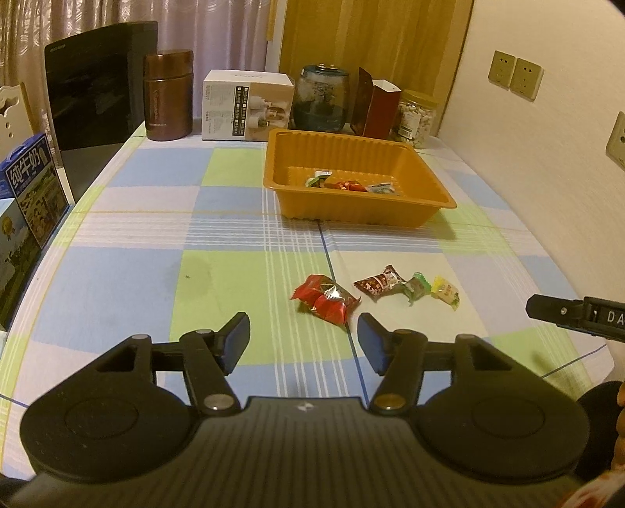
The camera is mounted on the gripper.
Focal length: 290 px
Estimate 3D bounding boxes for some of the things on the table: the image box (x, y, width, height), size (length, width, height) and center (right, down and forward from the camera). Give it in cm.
red candy wrapper: [291, 274, 69, 51], [5.8, 3.3, 2.5], [1.2, 4.7, 28.9] cm
brown wrapped candy: [354, 265, 51, 33], [4.7, 2.8, 2.0], [7.5, 3.3, 32.1] cm

